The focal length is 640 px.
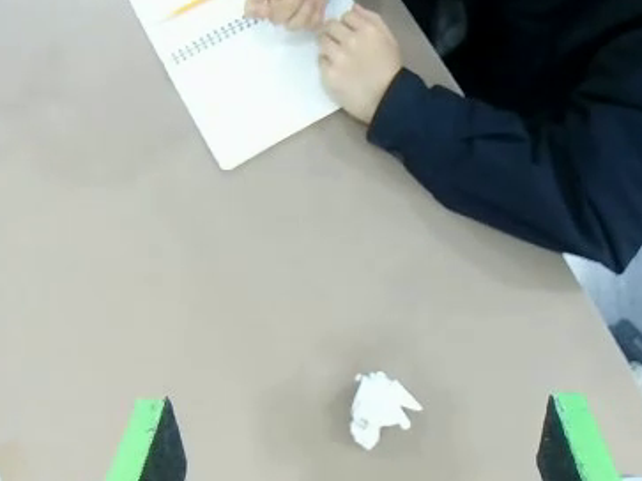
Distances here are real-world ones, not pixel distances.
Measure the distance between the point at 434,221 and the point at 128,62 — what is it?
0.365 meters

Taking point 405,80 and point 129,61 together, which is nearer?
point 405,80

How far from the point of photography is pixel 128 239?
2.000 feet

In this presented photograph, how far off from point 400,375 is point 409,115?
23.6 centimetres

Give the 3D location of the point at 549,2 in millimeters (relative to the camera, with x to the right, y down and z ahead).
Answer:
(215, -235, 569)

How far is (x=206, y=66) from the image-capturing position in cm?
65.1

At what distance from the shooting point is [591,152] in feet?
1.706

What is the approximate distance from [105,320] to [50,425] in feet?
0.380

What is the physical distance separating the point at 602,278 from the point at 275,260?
1.149 metres

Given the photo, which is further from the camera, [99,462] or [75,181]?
[75,181]

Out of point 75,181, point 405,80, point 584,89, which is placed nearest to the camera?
point 584,89

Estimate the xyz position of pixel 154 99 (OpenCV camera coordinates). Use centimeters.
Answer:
(-17.5, -14.5, 64.5)

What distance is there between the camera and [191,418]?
0.566 m

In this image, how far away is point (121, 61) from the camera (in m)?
0.658

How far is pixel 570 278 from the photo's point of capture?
1.933 feet

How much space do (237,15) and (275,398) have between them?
1.308ft

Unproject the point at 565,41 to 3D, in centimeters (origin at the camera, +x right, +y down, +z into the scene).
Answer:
(23.6, -20.0, 58.5)

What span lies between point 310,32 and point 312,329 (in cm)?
30.9

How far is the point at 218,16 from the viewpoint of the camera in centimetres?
66.5

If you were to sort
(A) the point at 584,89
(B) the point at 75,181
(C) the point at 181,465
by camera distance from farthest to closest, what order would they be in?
(B) the point at 75,181 > (A) the point at 584,89 > (C) the point at 181,465

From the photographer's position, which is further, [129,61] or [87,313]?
[129,61]

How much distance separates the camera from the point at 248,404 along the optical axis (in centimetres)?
56.8

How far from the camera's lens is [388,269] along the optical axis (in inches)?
23.43
